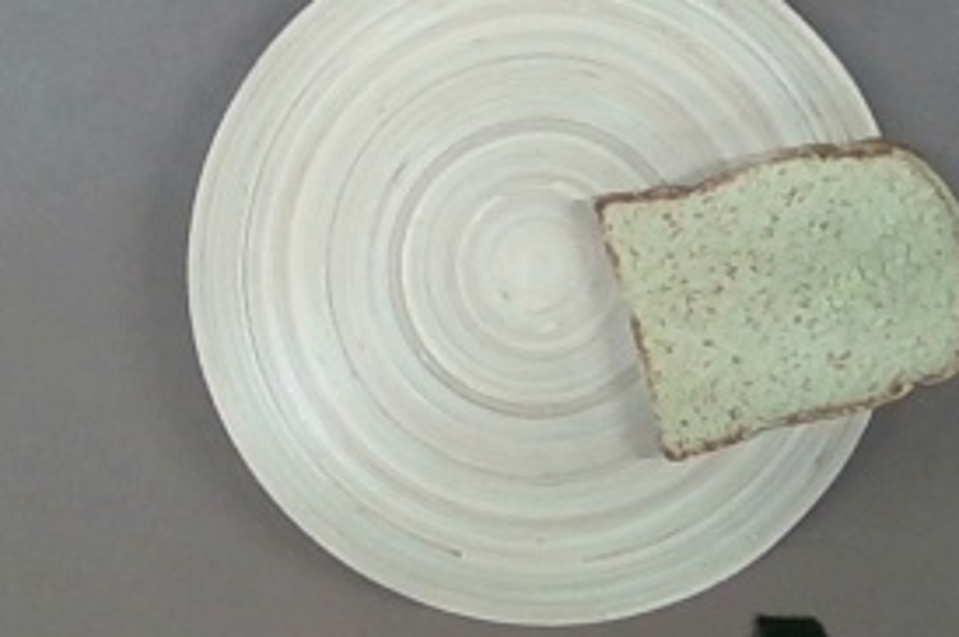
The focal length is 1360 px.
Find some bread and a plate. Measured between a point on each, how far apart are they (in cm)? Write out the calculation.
Bread: pixel (799, 288), depth ≈ 55.9 cm
Plate: pixel (411, 334), depth ≈ 60.3 cm
Difference across the image ≈ 16.2 cm
Depth difference = 60.3 - 55.9 = 4.4 cm
Straight-line distance = √(difference across the image² + depth difference²) = √(16.2² + 4.4²) = 16.8 cm
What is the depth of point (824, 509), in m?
0.62
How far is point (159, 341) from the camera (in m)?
0.62
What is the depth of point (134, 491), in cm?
62.3
